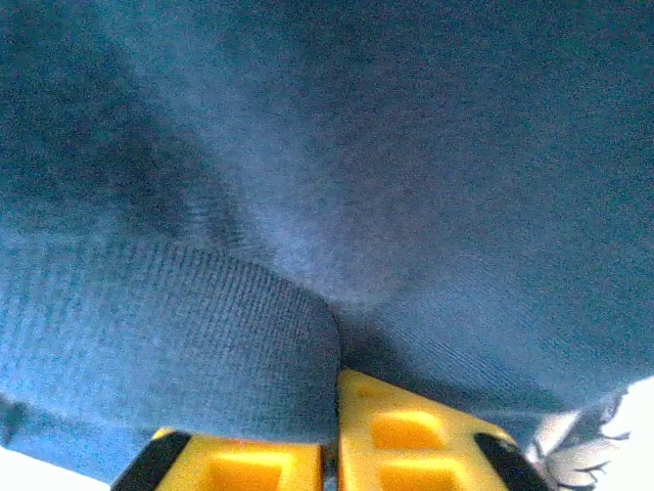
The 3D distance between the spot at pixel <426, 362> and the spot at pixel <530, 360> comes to 2.2cm.
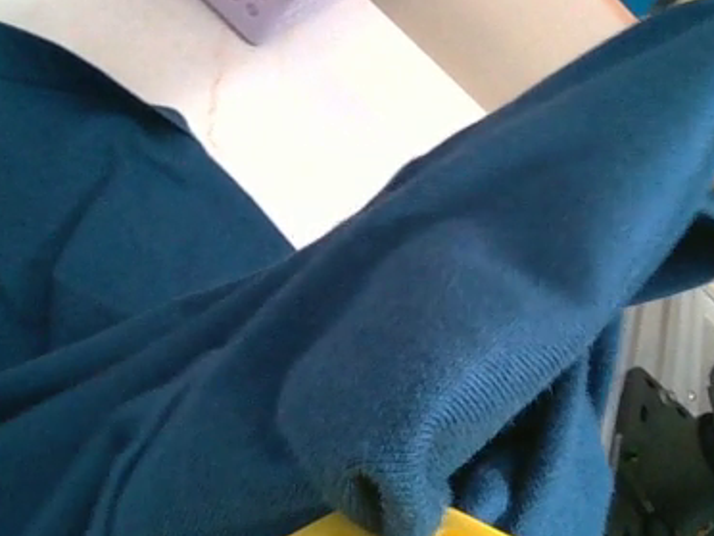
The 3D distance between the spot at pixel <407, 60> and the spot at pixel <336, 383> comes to 56.8cm.
